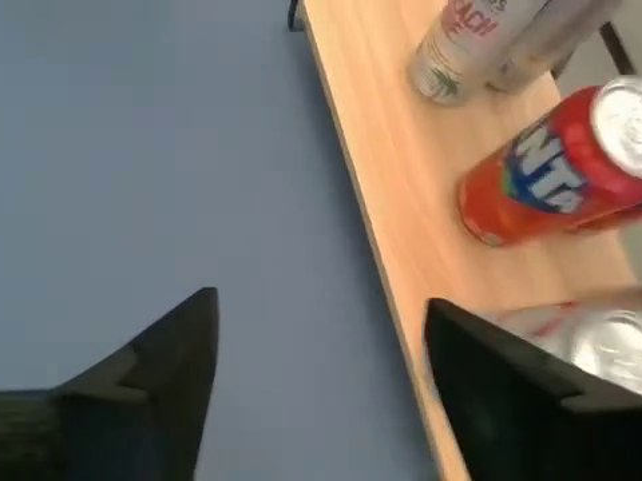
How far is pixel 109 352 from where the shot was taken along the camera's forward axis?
0.287 meters

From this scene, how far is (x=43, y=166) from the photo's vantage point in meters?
0.306

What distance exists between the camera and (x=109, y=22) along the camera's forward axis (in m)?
0.341

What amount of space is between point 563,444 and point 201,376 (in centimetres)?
6.3

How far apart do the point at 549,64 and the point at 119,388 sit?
370mm

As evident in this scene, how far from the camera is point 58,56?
32.5cm

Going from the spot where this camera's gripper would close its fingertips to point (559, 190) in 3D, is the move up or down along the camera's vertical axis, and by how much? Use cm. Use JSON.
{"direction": "up", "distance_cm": 4.6}

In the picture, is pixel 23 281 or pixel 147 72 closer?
pixel 23 281

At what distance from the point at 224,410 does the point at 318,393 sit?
0.223 feet

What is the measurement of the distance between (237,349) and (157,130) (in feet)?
0.594

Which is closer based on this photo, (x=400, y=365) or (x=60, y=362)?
(x=60, y=362)

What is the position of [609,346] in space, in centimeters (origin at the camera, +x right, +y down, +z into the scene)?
(13.0, 4.8, 20.5)

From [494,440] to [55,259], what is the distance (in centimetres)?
30.7

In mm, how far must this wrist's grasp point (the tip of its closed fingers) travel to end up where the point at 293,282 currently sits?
221

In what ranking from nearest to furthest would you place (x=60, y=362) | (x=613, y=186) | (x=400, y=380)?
(x=613, y=186)
(x=60, y=362)
(x=400, y=380)

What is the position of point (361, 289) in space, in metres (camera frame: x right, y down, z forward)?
(0.031, 0.038, 0.340)

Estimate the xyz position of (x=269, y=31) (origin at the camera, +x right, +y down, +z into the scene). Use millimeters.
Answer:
(-45, -182, 375)

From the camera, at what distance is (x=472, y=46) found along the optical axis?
30.1 cm

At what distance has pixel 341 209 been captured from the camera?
354mm

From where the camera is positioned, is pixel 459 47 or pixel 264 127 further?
pixel 264 127

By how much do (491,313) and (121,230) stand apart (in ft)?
0.883

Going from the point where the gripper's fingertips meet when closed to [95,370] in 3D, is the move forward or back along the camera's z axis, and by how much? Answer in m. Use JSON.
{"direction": "back", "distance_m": 0.047}

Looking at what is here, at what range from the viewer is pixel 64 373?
0.277 m

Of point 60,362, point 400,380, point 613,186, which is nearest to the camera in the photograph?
point 613,186

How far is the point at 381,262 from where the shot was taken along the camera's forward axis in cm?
30.2

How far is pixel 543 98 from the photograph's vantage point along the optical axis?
0.369m

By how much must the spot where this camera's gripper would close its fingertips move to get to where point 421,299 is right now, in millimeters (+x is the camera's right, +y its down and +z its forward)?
(66, 21, 191)
